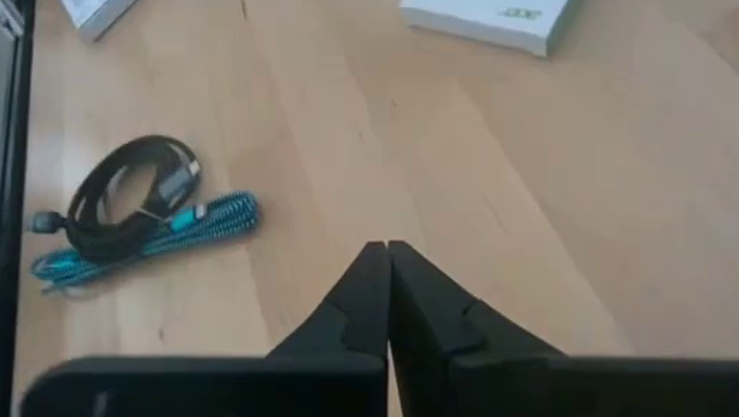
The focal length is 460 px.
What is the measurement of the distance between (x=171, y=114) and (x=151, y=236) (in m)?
0.106

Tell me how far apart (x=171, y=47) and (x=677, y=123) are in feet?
1.114

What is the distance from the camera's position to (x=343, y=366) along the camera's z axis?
0.117 feet

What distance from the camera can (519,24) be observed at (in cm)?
22.5

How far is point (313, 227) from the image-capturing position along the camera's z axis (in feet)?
0.786

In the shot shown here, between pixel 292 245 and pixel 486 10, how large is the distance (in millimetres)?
156

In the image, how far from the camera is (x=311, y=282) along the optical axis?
0.227 metres

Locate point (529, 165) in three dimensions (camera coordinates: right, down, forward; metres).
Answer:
(0.071, -0.019, 0.211)

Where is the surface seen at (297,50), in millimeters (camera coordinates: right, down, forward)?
(-47, -104, 299)

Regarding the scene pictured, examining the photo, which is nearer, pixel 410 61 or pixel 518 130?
pixel 518 130

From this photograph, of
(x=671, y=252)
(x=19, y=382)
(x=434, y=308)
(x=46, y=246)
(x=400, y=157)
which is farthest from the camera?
(x=46, y=246)

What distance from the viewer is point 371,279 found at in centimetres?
8.5

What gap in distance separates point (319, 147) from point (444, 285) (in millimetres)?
187

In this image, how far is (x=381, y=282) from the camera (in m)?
0.084

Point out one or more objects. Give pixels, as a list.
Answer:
- black coiled cable (134, 198)
- teal braided cable (159, 236)

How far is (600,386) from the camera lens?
36mm

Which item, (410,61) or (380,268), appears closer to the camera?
(380,268)

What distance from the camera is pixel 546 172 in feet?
0.679
